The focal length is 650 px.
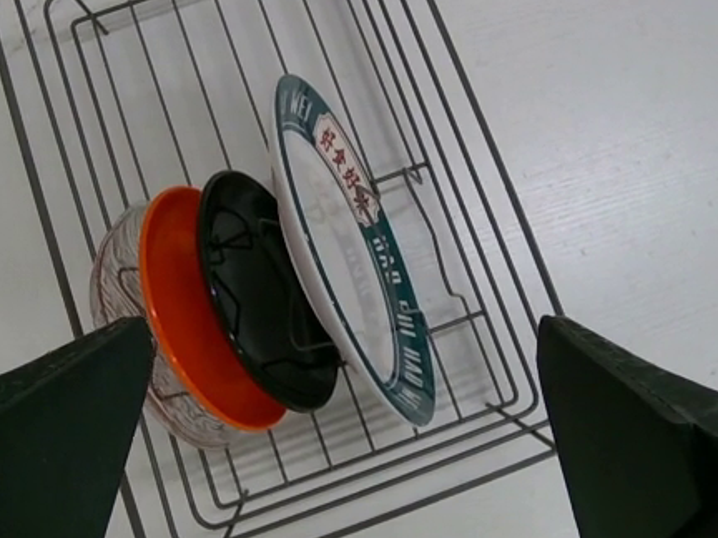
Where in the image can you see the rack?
[5,67]

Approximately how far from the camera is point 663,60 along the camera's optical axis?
0.482 meters

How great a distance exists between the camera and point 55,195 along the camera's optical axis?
1.556ft

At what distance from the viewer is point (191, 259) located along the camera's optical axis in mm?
356

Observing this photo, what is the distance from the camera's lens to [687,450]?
0.263 feet

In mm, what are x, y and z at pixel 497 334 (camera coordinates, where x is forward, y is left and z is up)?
(454, -97, -46)

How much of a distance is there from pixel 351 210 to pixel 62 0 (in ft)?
0.954

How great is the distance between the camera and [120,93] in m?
0.485

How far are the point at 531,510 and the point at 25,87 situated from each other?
477mm

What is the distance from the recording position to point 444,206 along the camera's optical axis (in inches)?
18.45

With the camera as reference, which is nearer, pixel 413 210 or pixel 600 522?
pixel 600 522

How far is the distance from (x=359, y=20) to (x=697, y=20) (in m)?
0.257

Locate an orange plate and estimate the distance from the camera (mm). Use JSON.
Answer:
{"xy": [180, 326], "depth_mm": 326}

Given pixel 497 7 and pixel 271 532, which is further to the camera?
pixel 497 7

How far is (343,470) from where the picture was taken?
1.449 ft

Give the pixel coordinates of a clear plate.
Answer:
(120, 281)

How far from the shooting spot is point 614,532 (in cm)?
10.5

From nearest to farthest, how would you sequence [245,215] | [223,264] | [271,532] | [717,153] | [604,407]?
[604,407]
[223,264]
[245,215]
[271,532]
[717,153]

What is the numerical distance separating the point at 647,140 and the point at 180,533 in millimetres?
431

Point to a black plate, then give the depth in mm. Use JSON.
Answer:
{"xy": [263, 293], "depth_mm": 365}

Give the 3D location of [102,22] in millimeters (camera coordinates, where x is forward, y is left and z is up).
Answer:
(493, 196, 189)
